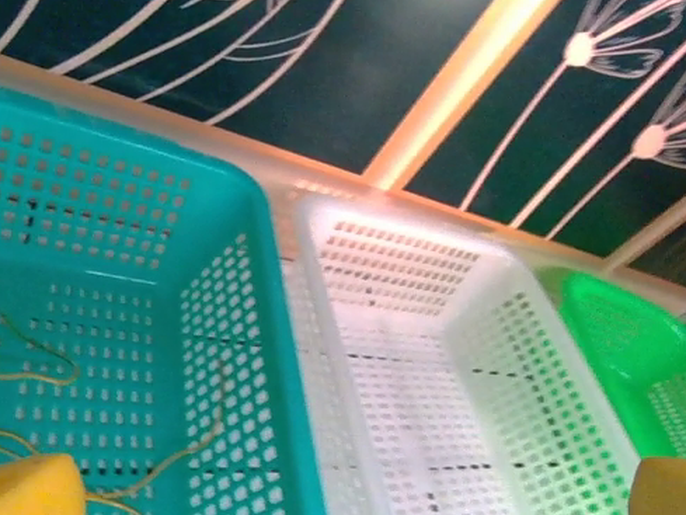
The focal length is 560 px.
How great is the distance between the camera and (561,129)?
469 millimetres

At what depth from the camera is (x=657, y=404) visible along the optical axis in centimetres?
68.0

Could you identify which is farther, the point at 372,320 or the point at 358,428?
the point at 372,320

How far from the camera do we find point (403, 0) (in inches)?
13.94

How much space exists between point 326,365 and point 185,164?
0.527 feet

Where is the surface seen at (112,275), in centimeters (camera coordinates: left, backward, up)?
(16.2, -39.1, -1.3)

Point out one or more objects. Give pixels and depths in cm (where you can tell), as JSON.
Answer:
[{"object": "teal basket", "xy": [111, 223], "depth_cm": 37.4}, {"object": "thin tan cord", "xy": [215, 427]}]

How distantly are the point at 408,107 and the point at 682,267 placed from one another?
49.1cm

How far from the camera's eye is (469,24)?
0.38 meters

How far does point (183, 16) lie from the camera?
33.2cm

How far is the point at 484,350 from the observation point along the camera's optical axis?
20.79 inches

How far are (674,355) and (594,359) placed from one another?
0.25 m

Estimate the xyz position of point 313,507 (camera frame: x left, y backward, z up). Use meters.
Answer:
(0.014, -0.251, -0.115)

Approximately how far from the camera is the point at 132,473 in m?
0.32

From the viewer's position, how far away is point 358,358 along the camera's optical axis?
47.7cm

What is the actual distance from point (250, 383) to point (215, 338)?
0.05 meters

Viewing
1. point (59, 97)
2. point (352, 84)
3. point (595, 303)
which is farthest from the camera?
point (595, 303)

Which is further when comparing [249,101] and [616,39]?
[616,39]
